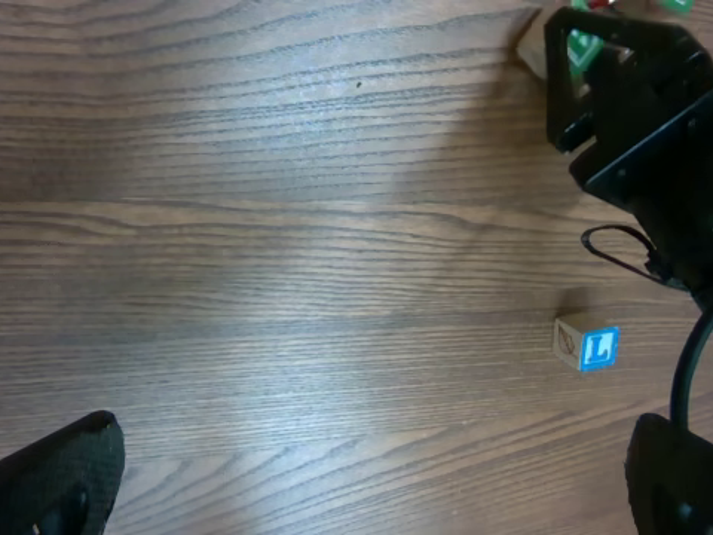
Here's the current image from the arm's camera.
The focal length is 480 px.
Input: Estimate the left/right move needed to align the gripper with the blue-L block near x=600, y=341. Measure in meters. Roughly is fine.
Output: 0.16 meters right
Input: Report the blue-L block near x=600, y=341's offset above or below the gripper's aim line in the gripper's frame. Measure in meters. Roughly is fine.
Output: 0.12 meters down
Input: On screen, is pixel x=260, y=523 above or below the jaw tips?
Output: below
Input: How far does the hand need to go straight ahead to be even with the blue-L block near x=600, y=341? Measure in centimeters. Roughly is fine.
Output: roughly 21 centimeters
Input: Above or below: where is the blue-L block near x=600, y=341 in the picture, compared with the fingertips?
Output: above
